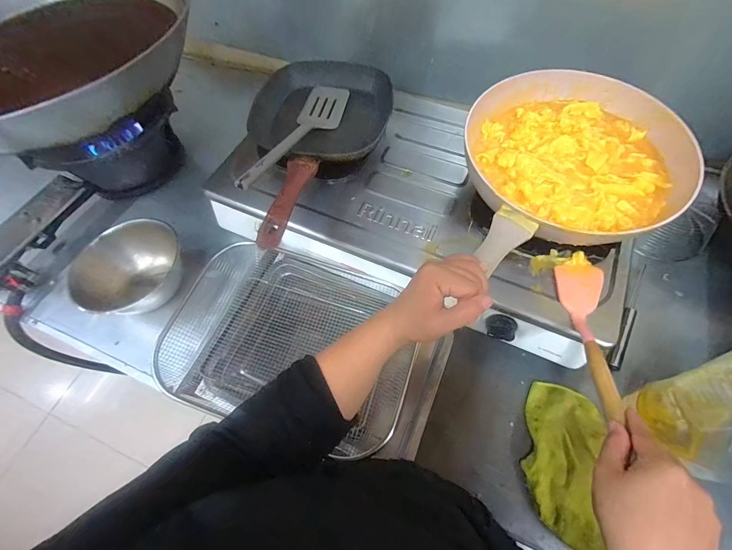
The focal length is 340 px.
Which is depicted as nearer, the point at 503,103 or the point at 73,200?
the point at 503,103

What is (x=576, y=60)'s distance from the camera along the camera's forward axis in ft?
2.510

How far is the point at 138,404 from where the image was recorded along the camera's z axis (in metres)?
1.519

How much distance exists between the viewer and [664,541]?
245 millimetres

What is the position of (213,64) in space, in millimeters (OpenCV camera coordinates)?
(-442, -611, 986)

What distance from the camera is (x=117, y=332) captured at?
595 millimetres

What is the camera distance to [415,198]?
0.581 m

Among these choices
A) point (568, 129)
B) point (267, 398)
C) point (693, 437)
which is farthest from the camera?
point (568, 129)

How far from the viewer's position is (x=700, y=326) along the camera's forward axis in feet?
1.832

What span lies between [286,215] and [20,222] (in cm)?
55.8

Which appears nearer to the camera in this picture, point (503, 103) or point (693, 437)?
point (693, 437)

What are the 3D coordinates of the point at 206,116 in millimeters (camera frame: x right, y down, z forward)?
(-506, -502, 1077)

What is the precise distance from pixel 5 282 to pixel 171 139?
0.417 metres

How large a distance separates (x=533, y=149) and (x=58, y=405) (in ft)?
6.016

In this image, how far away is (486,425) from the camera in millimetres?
527

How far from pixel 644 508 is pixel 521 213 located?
302mm

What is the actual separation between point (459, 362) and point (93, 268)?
2.202 feet

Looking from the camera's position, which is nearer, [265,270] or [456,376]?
[456,376]

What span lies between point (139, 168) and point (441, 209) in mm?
643

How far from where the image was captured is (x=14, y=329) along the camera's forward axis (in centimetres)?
62.7

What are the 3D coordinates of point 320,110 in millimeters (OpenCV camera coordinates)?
(-85, -304, 630)

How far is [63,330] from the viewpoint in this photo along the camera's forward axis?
24.94 inches

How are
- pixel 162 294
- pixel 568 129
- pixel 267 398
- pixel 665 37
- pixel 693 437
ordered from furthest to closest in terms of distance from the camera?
pixel 665 37
pixel 162 294
pixel 568 129
pixel 693 437
pixel 267 398
